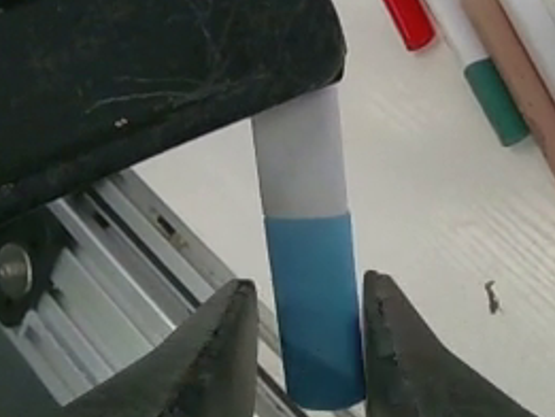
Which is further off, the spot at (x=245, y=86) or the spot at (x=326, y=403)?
spot at (x=326, y=403)

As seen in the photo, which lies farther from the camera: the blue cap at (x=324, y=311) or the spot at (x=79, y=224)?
spot at (x=79, y=224)

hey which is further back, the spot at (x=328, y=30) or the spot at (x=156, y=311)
spot at (x=156, y=311)

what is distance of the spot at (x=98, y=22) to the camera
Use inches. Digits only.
4.0

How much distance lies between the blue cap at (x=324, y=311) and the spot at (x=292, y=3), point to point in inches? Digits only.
1.8

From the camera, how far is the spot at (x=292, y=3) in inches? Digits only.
4.2

